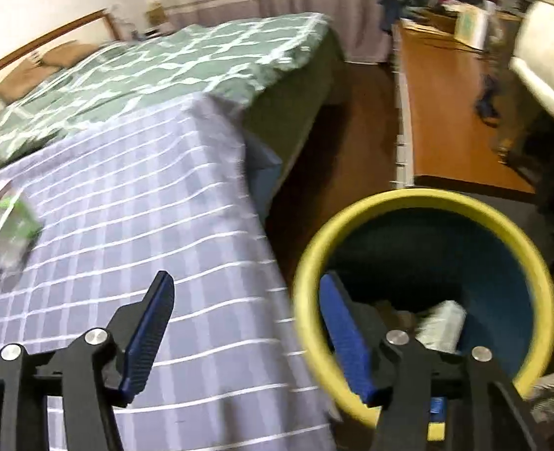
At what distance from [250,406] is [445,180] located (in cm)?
49.2

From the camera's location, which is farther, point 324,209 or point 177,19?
point 177,19

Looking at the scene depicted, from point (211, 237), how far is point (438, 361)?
0.170m

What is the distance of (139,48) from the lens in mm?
1812

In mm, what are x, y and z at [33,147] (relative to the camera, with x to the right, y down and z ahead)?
(-971, -298, 903)

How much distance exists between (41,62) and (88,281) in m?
2.545

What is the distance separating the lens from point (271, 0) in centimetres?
222.8

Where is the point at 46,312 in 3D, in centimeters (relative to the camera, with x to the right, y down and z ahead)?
(-17.6, 7.3, 18.0)

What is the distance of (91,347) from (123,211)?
0.209 metres

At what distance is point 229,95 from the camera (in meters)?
0.786

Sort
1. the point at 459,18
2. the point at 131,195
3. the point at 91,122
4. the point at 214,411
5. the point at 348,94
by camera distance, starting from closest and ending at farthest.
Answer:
the point at 214,411 < the point at 131,195 < the point at 91,122 < the point at 459,18 < the point at 348,94

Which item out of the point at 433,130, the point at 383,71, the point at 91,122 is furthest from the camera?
the point at 383,71

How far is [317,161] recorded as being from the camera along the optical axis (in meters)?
1.587

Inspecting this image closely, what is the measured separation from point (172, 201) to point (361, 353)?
0.213 metres

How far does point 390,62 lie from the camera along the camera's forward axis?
7.619 ft

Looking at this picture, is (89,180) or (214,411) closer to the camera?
(214,411)

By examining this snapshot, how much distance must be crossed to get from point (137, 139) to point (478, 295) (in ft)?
1.427

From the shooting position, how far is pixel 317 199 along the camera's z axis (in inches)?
54.48

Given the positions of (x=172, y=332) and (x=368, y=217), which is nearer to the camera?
(x=172, y=332)

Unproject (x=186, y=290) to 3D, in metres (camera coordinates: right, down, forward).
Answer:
(-0.057, 0.042, 0.187)

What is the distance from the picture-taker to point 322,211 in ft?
4.368

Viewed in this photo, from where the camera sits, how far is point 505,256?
0.240 meters

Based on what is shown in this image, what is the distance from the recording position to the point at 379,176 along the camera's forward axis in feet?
4.729
